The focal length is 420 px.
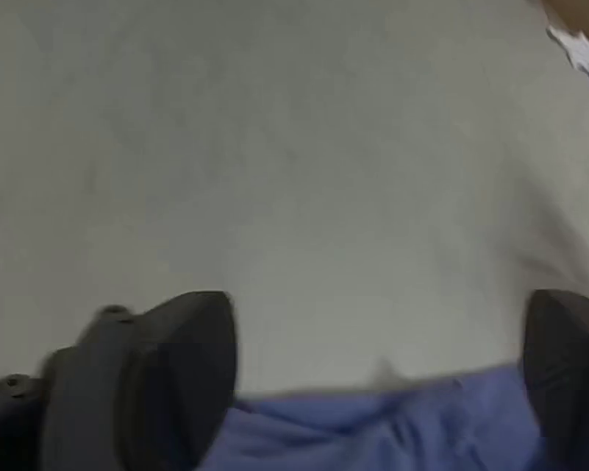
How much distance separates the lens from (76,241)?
325 mm

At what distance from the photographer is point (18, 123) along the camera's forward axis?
15.08 inches

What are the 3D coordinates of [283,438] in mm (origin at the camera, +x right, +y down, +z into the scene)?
(-12, 134, 261)

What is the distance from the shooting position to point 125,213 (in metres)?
0.347

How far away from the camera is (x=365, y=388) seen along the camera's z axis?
290 mm

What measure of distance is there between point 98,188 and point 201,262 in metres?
0.120

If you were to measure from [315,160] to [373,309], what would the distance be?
0.161 meters

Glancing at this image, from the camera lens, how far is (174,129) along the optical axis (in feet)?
1.341

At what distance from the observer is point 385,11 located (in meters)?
0.623

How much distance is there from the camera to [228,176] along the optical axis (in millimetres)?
384

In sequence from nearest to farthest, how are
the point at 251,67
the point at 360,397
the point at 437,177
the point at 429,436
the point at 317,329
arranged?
1. the point at 429,436
2. the point at 360,397
3. the point at 317,329
4. the point at 437,177
5. the point at 251,67

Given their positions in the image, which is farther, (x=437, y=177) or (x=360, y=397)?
(x=437, y=177)

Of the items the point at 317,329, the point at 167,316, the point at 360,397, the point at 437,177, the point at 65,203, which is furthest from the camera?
the point at 437,177

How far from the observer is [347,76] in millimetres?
496

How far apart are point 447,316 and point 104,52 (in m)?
0.485

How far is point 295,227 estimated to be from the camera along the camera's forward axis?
36.2 cm

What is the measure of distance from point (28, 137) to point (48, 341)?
21.6 cm

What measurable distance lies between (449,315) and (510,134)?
282 mm

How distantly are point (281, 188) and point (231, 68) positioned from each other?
0.195 metres

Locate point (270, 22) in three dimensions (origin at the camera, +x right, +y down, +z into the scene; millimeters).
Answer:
(-43, -303, 552)

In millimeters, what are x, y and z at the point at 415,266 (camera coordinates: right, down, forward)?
(102, 29, 352)

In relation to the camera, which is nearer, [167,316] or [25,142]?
[167,316]

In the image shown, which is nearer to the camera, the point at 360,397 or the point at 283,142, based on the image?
the point at 360,397
